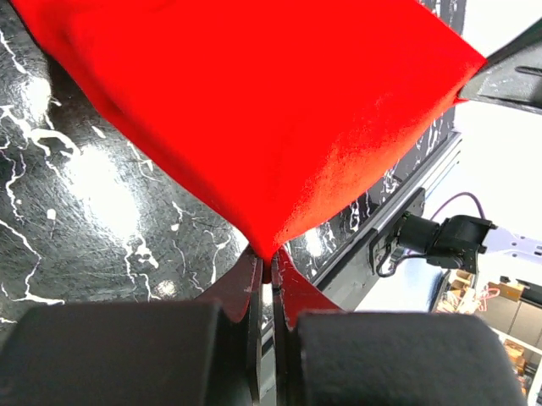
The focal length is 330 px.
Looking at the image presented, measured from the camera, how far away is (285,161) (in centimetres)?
13.7

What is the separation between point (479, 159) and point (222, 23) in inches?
30.68

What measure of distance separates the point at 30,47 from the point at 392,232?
557mm

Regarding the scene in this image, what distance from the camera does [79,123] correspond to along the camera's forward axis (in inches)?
7.96

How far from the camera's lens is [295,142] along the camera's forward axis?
0.14 m

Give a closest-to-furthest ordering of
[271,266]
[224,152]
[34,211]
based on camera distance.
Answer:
[271,266]
[224,152]
[34,211]

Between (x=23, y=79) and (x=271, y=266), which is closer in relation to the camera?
(x=271, y=266)

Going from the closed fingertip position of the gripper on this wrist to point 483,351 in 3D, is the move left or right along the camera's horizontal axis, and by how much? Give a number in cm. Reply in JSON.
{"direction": "right", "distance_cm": 2.2}

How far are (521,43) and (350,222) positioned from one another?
0.31m

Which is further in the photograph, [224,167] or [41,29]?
[41,29]

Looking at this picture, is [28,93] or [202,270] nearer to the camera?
[28,93]

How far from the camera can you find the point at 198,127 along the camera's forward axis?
0.14m

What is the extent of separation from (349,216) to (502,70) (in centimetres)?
29.0

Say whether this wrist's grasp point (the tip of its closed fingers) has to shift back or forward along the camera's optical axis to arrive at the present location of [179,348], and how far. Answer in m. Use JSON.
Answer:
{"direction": "back", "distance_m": 0.109}

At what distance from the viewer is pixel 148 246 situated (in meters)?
0.26

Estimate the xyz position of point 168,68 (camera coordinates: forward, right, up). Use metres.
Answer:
(0.159, -0.050, 0.067)

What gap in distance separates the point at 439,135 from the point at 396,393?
2.397 ft

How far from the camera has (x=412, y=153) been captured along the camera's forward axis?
1.919ft

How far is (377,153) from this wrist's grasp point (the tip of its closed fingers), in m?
0.07

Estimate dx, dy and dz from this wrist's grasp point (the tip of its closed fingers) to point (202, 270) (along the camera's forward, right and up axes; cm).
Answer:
(16.0, -6.3, -4.1)

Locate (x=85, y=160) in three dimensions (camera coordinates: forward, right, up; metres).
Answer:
(0.210, -0.120, 0.029)

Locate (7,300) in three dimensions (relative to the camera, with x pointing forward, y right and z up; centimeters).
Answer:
(20.1, -16.3, -5.8)

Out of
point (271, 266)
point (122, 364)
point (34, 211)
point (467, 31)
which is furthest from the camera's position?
point (467, 31)

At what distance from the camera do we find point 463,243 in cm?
50.7

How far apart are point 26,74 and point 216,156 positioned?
12.9 cm

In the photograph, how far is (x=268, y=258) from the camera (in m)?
0.12

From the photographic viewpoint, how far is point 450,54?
0.20 metres
